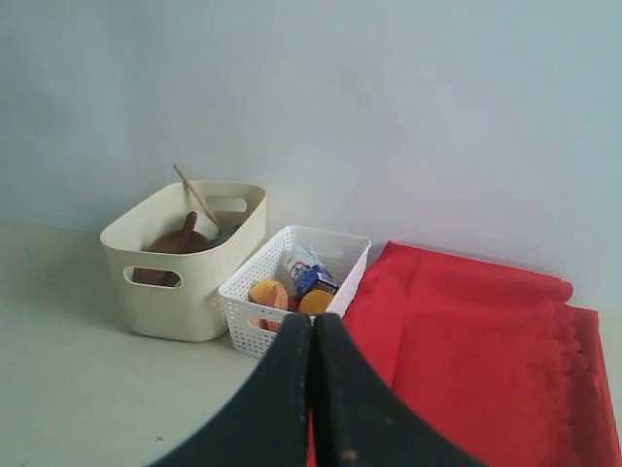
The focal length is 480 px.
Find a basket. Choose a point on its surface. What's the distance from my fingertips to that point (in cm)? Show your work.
Where the fingertips would meet: pixel (315, 349), depth ≈ 12.0 cm
Basket: pixel (185, 311), depth ≈ 62.6 cm
Ahead = object depth - fingertip depth = 62.6 - 12.0 = 50.6 cm
Right of the fingertips ≈ -16.3 cm
Down from the fingertips ≈ 9.3 cm
Distance = sqrt(ahead^2 + right^2 + down^2) = sqrt(50.6^2 + (-16.3)^2 + 9.3^2) = 54.0 cm
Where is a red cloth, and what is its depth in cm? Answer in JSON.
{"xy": [480, 344], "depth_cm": 61.9}
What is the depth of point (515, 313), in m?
0.667
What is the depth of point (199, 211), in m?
0.816
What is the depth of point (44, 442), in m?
0.514
